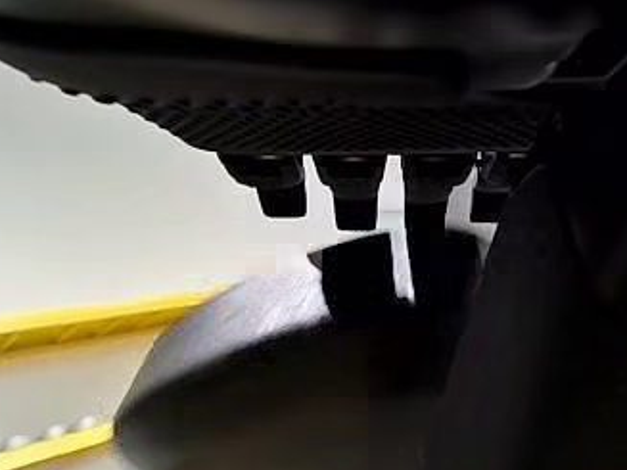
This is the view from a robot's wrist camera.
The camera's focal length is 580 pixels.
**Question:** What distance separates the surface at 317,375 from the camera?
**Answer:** 18.6 cm.

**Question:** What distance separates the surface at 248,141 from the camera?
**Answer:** 9.1 cm.

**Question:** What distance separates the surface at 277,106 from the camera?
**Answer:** 7.4 cm.

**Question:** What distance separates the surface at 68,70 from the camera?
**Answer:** 6.9 cm.

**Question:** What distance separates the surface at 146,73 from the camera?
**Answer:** 6.7 cm.

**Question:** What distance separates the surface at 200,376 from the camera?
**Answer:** 20.1 cm.

